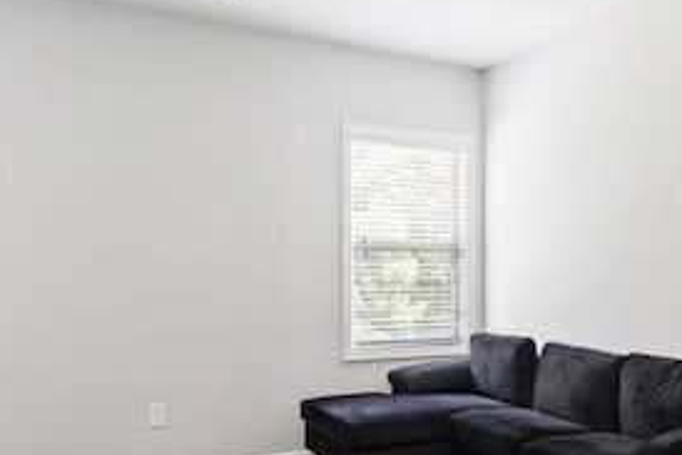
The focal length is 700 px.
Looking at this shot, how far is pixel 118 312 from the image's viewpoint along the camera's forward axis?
4.38m

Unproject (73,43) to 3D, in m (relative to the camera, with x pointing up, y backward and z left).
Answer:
(1.01, -4.43, 1.44)

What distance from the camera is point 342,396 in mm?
4537

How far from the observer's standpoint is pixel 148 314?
4435 millimetres

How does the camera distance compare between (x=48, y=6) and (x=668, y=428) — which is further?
(x=48, y=6)

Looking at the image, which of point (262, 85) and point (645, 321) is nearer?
point (645, 321)

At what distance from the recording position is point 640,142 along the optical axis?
3761mm

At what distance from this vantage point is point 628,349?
3.76 meters

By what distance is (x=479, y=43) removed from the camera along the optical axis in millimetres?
4823

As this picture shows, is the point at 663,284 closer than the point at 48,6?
Yes

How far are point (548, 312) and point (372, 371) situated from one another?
4.35 ft

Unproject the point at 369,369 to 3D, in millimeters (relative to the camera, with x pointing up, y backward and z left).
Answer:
(-1017, -4925, -227)

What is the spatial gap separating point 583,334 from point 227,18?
295cm

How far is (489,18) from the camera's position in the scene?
4.37m

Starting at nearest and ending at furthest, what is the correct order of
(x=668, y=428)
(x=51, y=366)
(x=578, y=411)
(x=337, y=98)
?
(x=668, y=428) < (x=578, y=411) < (x=51, y=366) < (x=337, y=98)

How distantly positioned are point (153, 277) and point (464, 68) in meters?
2.69

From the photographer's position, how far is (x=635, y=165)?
3789 mm

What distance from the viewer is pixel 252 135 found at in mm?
4757

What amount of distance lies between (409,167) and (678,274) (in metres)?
2.26

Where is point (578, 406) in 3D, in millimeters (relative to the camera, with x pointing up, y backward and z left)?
(-967, -3531, -1284)

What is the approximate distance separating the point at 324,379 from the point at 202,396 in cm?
79

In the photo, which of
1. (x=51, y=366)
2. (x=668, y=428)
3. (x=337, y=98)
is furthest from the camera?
(x=337, y=98)

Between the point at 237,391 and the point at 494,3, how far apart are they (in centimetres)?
285
